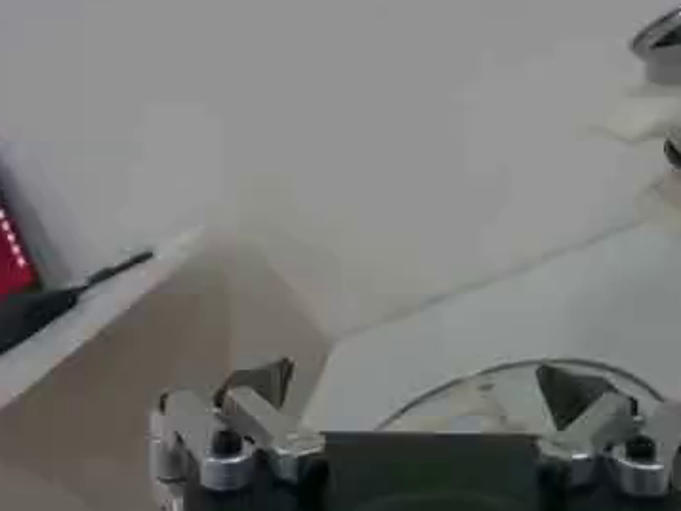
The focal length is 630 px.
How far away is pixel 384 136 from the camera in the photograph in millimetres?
706

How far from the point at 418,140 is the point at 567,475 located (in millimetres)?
605

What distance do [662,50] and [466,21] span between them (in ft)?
1.165

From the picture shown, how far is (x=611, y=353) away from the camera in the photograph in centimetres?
49.0

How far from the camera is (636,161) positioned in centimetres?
64.9

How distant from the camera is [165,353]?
2.874 feet

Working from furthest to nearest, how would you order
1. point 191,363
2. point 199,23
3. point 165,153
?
1. point 191,363
2. point 165,153
3. point 199,23

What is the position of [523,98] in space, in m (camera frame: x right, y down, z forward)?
(0.197, -0.169, 0.655)

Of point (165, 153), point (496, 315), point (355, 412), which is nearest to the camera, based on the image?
point (355, 412)

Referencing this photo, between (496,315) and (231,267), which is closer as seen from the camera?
(496,315)

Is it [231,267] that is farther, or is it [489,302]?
[231,267]

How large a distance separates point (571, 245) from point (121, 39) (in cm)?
57.4

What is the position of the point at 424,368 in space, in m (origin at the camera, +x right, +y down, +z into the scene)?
(0.083, 0.110, 0.620)

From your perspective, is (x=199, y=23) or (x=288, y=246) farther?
(x=288, y=246)

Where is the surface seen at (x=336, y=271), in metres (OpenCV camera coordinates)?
(-0.003, 0.019, 0.776)

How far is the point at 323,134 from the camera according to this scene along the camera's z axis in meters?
0.723

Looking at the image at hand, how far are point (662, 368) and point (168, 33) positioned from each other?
616mm

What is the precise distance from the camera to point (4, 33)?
0.782 meters

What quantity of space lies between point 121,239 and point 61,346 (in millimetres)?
333

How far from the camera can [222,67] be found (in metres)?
0.725

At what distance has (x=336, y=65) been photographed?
69.2cm

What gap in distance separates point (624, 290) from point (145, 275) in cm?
46.1

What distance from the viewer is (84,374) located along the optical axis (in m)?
0.921
